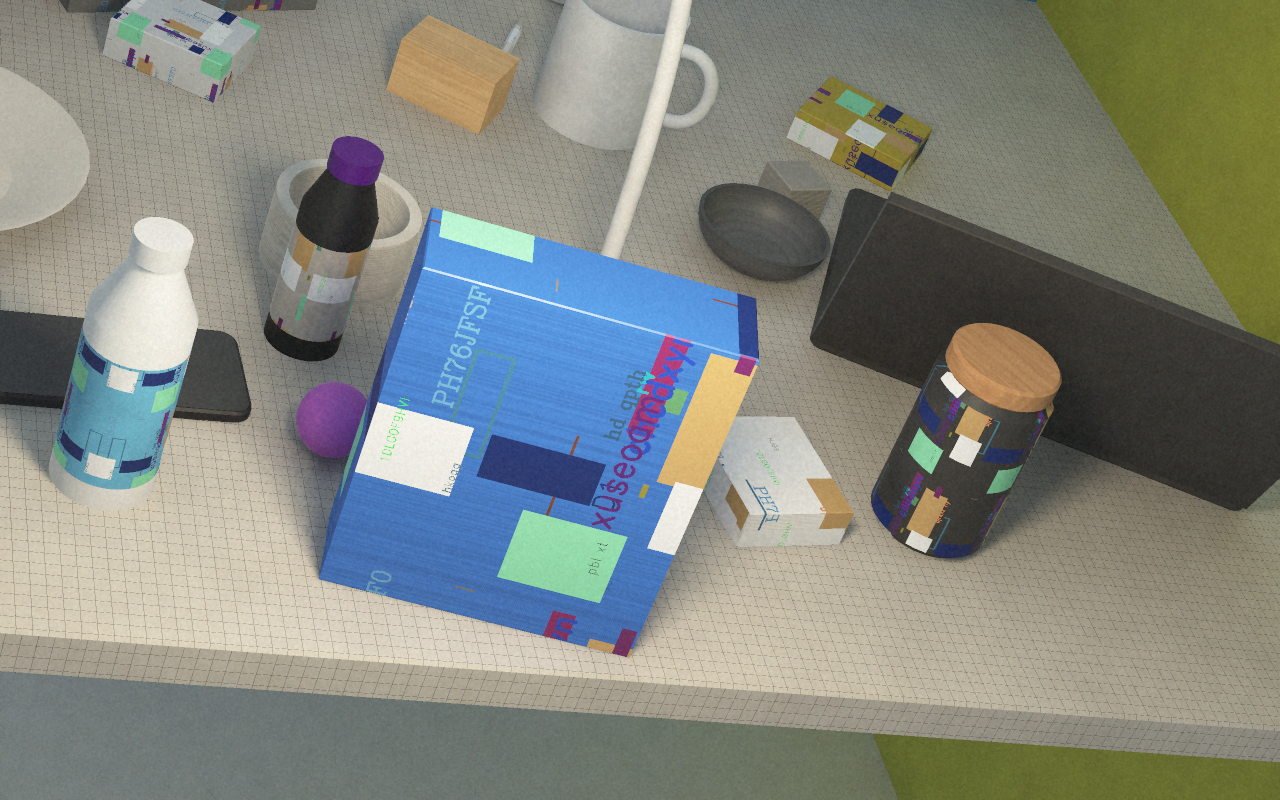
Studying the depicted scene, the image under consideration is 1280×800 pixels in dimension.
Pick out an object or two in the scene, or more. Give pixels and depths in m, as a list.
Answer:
- jar [966,440]: 1.486 m

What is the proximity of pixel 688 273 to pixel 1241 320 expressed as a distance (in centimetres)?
46.1

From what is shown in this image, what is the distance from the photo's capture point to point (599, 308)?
1252mm

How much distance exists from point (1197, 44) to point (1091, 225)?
0.18 metres

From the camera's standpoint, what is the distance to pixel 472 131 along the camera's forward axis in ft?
5.78

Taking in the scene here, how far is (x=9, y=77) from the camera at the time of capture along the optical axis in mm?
1586

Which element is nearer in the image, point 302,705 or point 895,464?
point 895,464

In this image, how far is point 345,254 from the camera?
145.2cm

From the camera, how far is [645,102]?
178.9 cm

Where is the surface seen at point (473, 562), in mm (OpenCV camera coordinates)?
(-88, 86, 1341)

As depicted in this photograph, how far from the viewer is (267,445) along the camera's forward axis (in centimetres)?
142.3

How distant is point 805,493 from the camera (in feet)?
4.94

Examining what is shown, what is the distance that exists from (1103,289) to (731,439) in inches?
9.40

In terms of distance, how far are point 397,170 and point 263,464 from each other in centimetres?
34.3

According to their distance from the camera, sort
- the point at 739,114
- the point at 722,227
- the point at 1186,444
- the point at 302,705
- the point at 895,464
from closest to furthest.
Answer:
the point at 895,464 < the point at 1186,444 < the point at 722,227 < the point at 739,114 < the point at 302,705

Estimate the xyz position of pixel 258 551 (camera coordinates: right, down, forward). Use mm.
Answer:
(-203, 81, 1351)

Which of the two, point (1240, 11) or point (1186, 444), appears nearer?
point (1186, 444)

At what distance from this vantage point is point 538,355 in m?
1.26
